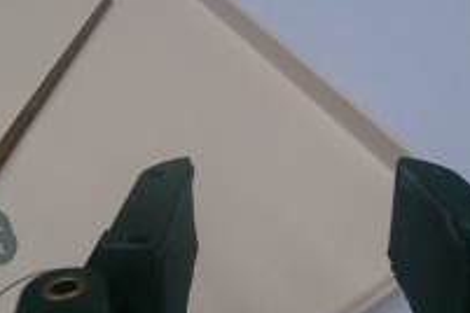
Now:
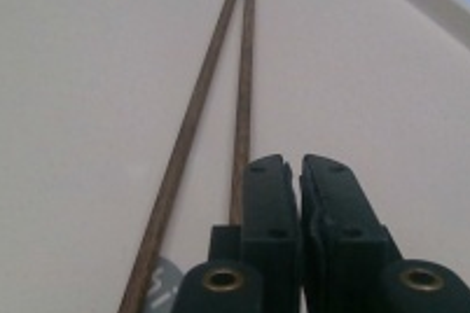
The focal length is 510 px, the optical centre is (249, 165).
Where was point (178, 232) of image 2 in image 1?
[0, 188]
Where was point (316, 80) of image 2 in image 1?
[135, 79]
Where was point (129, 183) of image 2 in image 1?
out of view
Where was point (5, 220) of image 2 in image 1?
out of view
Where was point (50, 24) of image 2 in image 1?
out of view
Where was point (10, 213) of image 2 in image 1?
out of view
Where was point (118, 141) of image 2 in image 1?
out of view
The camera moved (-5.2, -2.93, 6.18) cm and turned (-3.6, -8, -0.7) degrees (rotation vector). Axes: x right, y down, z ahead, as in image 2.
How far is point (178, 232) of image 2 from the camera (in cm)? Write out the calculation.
Match in image 1: (0, 188)
Lens distortion: small
With the camera's turn undone = (0, 188) rotated by (3.6, 8, 0.7) degrees = (83, 153)
Parallax in x = 83 - 178 = -95 px
Pixels from centre = 83 - 249 = -166 px
Depth = (focal length * move right - pixels from centre * move ahead) / parallax = (510 * (-5.2) - (-166) * 6.18) / (-95) = (-2652 - (-1025.88)) / (-95) = -1626.12 / (-95) = 17.1 cm
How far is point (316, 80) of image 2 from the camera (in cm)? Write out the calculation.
Match in image 1: (135, 79)
Lens distortion: small
With the camera's turn undone = (135, 79) rotated by (3.6, 8, 0.7) degrees = (208, 47)
Parallax in x = 208 - 316 = -108 px
Pixels from centre = 208 - 249 = -41 px
Depth = (focal length * move right - pixels from centre * move ahead) / parallax = (510 * (-5.2) - (-41) * 6.18) / (-108) = (-2652 - (-253.38)) / (-108) = -2398.62 / (-108) = 22.2 cm
